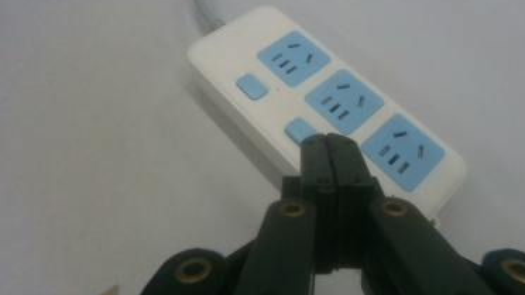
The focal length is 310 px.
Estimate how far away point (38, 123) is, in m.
0.189
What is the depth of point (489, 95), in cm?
22.0
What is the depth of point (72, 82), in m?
0.205
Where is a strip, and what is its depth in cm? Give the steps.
Location: (233, 54)
Edge pixels: (209, 34), (434, 214)
Span in pixels = √((434 − 209)² + (214 − 34)²) = 288 px
True span ≈ 16.5 cm
Depth = focal length × true span / span in pixels = 310 × 16.5 / 288 = 17.8 cm
